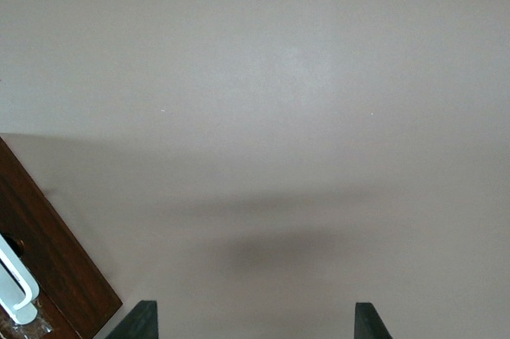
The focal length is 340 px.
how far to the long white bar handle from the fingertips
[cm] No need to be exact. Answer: 40
